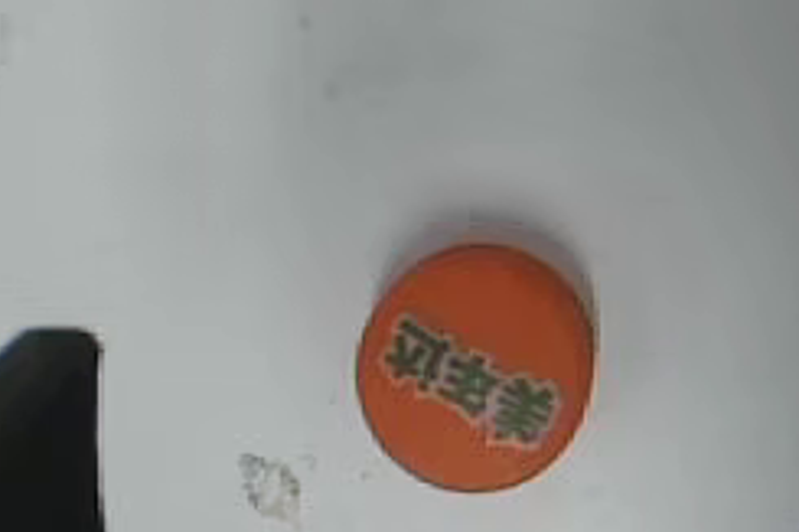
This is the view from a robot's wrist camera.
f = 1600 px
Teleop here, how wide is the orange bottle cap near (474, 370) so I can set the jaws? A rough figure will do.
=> ~3 centimetres
